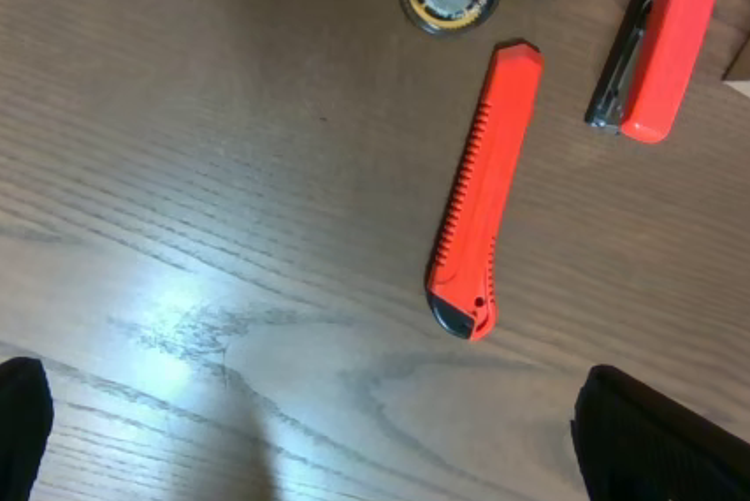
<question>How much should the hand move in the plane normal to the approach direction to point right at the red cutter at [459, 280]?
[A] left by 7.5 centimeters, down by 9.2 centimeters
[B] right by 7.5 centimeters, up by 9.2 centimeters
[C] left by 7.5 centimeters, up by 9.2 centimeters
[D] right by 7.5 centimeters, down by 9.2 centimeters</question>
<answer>[D]</answer>
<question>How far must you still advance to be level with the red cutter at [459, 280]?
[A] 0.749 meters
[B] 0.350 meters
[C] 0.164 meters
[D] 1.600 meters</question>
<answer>[C]</answer>
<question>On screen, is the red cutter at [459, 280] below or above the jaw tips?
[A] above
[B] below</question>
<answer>[A]</answer>
